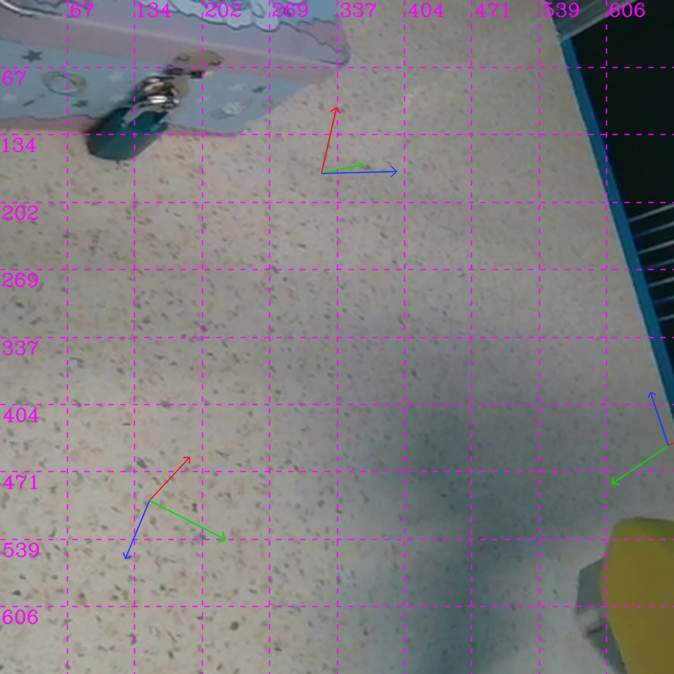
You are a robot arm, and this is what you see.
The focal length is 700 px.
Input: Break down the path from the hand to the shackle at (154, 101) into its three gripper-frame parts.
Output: left 4.2 cm, up 1.7 cm, forward 20.7 cm
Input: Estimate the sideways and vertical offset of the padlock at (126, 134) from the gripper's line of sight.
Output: left 5.5 cm, up 0.3 cm
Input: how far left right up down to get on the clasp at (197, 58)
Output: left 2.4 cm, up 3.5 cm
